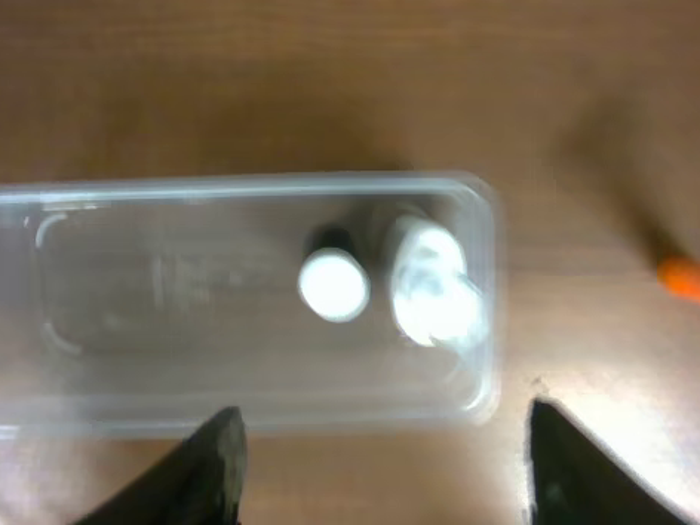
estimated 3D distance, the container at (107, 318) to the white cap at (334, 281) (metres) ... 0.21
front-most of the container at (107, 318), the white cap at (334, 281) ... white cap
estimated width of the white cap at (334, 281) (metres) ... 0.04
